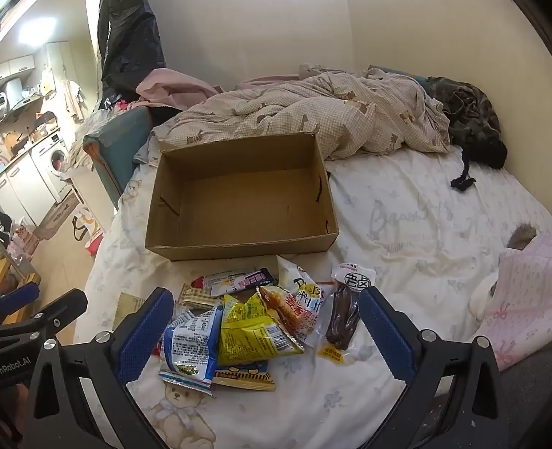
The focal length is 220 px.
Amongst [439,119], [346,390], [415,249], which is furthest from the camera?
[439,119]

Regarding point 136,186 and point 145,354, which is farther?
point 136,186

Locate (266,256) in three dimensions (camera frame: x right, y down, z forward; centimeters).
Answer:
(-1.5, 5.2, 36.4)

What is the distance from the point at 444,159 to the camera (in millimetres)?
551

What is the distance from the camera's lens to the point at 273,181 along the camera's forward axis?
1.421 feet

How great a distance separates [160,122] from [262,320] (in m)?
1.04

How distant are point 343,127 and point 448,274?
0.41 meters

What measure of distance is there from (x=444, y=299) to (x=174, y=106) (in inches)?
46.87

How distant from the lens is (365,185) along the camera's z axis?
468 millimetres

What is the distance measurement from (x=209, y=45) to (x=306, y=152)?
155.6 centimetres

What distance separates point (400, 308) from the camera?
0.864 ft

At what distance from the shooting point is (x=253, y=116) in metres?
0.66

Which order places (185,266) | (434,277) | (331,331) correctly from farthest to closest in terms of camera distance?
(185,266) → (434,277) → (331,331)

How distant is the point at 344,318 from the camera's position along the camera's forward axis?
261 millimetres

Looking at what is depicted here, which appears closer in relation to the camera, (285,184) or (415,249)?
(415,249)

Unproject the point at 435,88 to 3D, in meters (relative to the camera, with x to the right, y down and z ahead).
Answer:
(0.750, -0.625, 0.695)

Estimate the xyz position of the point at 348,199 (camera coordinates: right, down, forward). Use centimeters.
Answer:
(14.8, -5.1, 44.2)

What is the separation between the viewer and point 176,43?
1.15m

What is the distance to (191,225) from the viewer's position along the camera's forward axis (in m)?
0.41

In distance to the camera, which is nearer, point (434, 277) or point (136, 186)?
point (434, 277)

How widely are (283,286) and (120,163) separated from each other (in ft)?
2.21

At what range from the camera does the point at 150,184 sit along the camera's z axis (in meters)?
0.60

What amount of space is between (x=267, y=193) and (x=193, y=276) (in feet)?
0.67
